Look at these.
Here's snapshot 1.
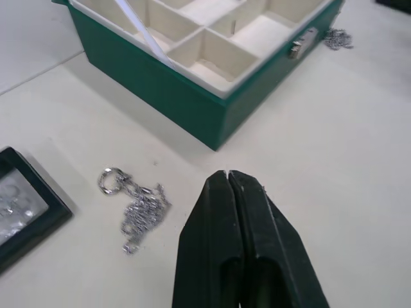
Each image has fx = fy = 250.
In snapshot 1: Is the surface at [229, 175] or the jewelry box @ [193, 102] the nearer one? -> The surface at [229, 175].
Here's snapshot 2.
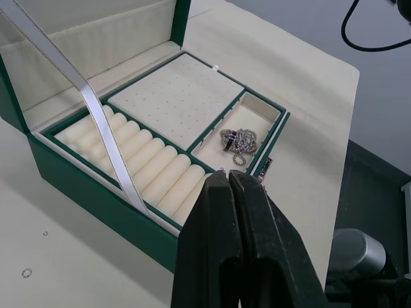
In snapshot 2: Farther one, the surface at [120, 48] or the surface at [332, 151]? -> The surface at [332, 151].
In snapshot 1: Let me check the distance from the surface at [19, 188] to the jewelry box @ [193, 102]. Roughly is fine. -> ~14 cm.
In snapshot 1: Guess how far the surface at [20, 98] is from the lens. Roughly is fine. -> ~23 cm.
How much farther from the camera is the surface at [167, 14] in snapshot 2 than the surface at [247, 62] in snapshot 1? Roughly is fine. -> 9 cm.
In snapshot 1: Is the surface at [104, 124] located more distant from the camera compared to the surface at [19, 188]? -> Yes.
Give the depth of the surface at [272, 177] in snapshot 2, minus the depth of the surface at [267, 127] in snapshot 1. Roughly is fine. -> 9 cm.
